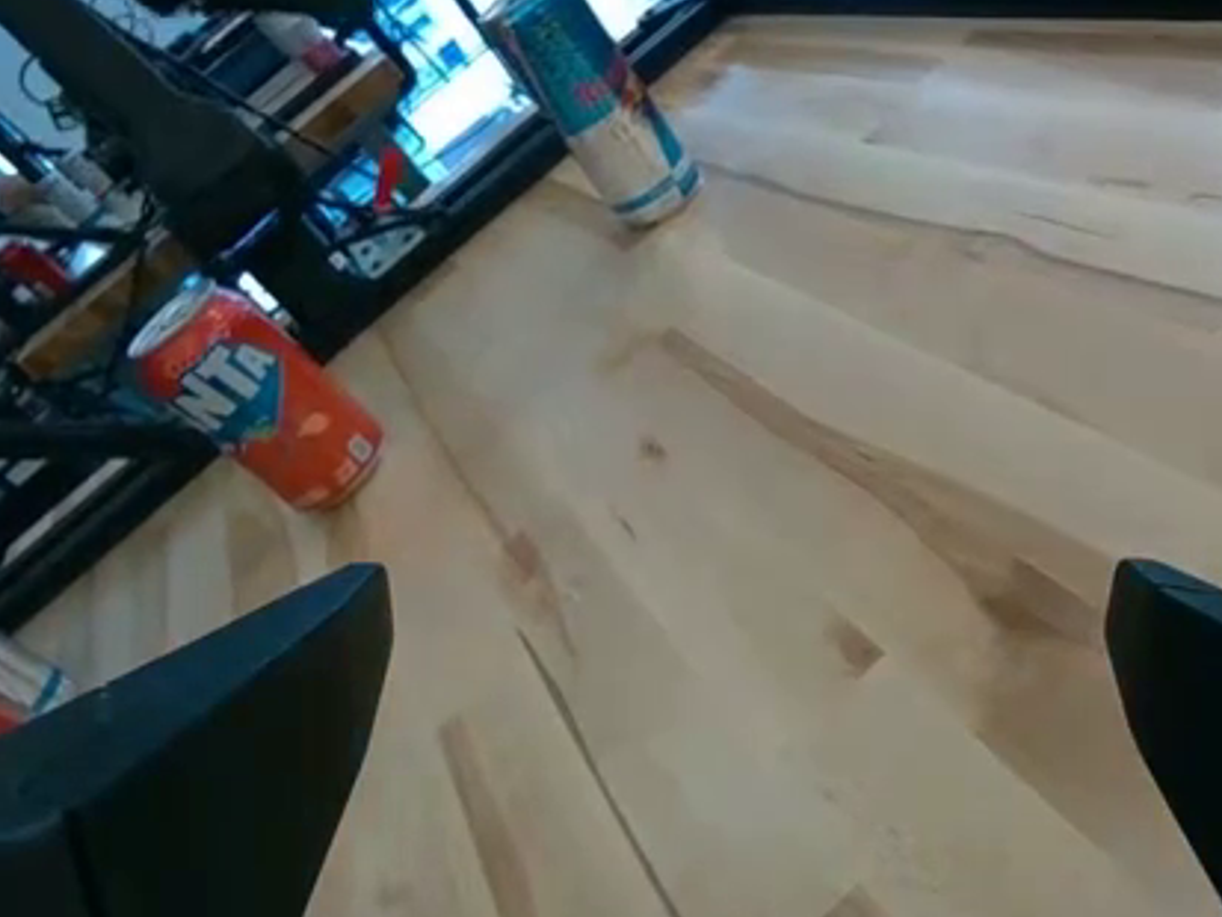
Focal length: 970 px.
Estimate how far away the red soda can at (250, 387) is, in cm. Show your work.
Actual size ≈ 12.9 cm
Opposite edges: (156, 317), (369, 476)
Size in pixels = sqrt((369 - 156)^2 + (476 - 317)^2) = 266 px
Distance = focal length * actual size / size in pixels = 970 * 12.9 / 266 = 47.0 cm
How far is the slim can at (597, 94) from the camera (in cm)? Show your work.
Actual size ≈ 4.8 cm
Opposite edges: (554, 123), (631, 72)
Size in pixels = sqrt((631 - 554)^2 + (123 - 72)^2) = 92 px
Distance = focal length * actual size / size in pixels = 970 * 4.8 / 92 = 50.6 cm
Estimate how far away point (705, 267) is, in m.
0.48
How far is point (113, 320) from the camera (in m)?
1.78
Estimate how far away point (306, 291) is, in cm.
67.7
